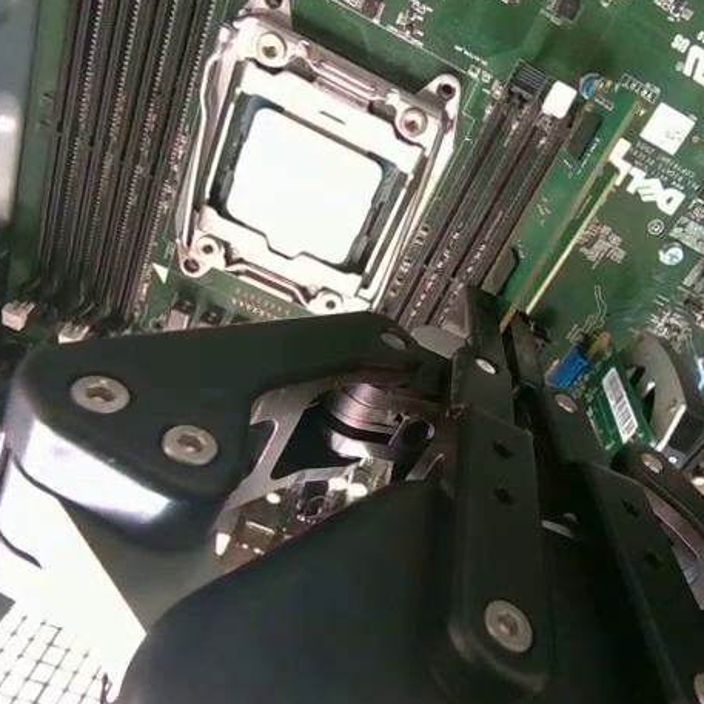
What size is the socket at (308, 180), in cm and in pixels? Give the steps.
Real size ≈ 8.3 cm
Endpoints: (275, 296), (343, 59)
Apparent size = √((343 − 275)² + (296 − 59)²) = 247 px
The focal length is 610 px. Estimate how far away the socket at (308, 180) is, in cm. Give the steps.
Depth = focal length × real size / apparent size = 610 × 8.3 / 247 = 20.5 cm
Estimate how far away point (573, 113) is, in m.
0.182
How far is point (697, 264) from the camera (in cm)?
21.2
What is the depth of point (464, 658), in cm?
6.1
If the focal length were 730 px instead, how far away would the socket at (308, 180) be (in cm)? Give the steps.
Depth = focal length × real size / apparent size = 730 × 8.3 / 247 = 24.5 cm
